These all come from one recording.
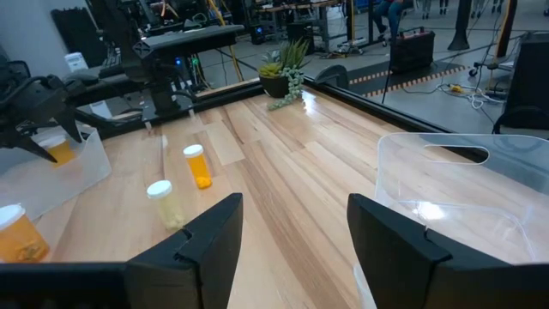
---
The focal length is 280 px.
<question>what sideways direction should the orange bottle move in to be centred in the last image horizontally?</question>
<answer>right</answer>
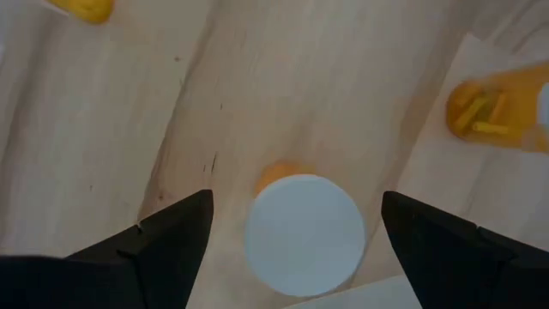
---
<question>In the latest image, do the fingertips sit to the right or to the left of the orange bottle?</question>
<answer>left</answer>
